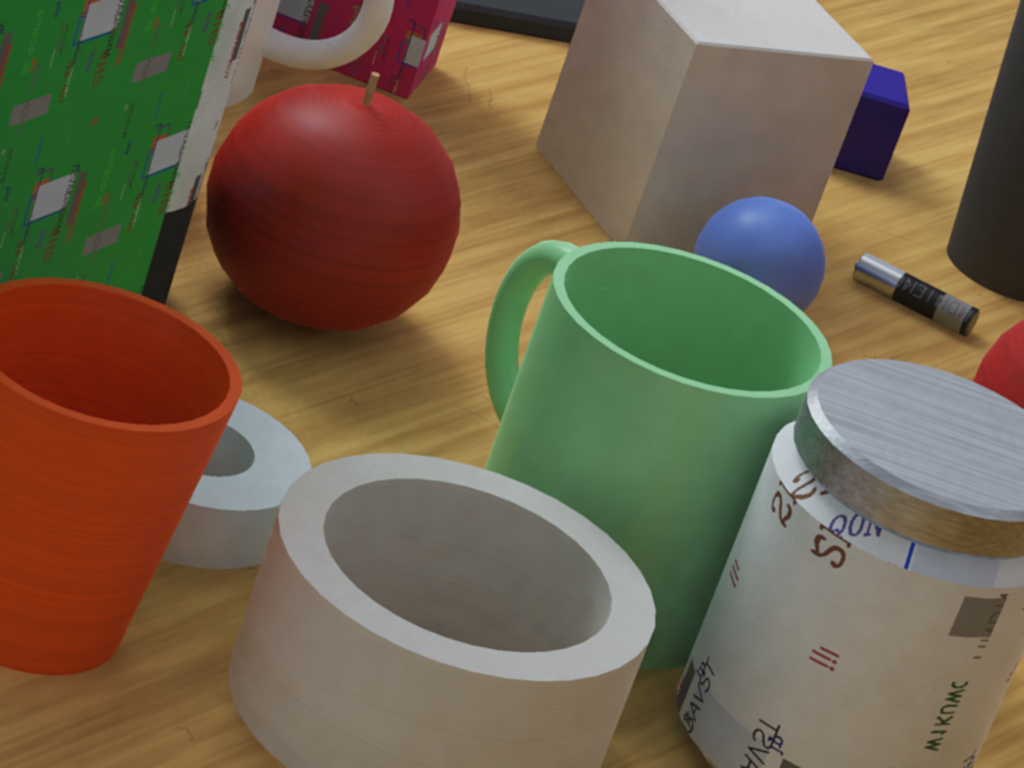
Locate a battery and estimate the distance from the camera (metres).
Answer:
[915, 294], 1.270 metres

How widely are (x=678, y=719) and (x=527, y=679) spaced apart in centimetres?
10.8

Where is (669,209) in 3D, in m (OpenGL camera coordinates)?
(0.052, 0.058, -1.243)

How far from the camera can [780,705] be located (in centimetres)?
96.4

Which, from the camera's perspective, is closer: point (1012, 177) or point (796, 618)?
point (796, 618)

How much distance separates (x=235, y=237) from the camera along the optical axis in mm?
1103

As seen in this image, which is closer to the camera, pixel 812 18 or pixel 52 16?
pixel 52 16

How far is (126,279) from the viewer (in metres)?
1.036

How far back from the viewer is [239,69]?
1245 millimetres

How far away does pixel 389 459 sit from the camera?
980 mm

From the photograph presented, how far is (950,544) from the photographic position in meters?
0.936

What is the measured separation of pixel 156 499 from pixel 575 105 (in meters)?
0.400

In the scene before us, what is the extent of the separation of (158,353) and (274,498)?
72 millimetres

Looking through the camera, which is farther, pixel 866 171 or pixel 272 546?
pixel 866 171

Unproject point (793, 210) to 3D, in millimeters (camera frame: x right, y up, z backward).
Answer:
(91, 56, -1211)

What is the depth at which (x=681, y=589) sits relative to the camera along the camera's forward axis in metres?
1.011

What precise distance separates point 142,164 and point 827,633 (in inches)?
8.85

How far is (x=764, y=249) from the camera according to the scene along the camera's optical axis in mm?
1199
